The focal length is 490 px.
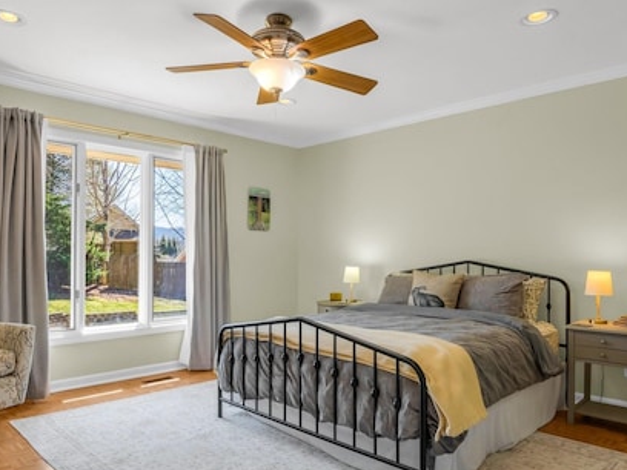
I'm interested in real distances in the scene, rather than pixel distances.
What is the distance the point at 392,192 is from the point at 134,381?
3251 millimetres

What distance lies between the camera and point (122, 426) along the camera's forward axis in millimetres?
3283

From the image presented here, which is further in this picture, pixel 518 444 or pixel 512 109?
pixel 512 109

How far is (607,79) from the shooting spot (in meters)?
3.91

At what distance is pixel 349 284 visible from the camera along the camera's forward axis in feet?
18.3

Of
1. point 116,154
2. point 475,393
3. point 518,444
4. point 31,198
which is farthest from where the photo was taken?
point 116,154

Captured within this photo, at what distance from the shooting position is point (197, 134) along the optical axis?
525 centimetres

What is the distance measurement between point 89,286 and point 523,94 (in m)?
4.26

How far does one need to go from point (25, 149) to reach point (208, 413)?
8.53 ft

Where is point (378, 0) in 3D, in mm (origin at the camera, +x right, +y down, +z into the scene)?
(358, -1305, 2810)

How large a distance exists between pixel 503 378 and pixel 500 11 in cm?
213

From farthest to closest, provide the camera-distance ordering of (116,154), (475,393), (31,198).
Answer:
(116,154), (31,198), (475,393)

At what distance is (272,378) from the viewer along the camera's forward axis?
3.06m

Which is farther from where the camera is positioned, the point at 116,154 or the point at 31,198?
the point at 116,154

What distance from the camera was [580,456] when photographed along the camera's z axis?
115 inches

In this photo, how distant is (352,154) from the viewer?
5706 millimetres

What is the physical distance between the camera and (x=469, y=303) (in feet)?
13.1

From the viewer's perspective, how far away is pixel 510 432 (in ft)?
9.90

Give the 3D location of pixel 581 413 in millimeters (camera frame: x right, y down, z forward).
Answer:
(1933, 1301, 3570)

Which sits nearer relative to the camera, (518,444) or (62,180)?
(518,444)

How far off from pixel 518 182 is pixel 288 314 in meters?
3.13

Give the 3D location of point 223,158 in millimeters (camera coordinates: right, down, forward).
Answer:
(-1014, -843, 5442)

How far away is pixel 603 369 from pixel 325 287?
2989 millimetres
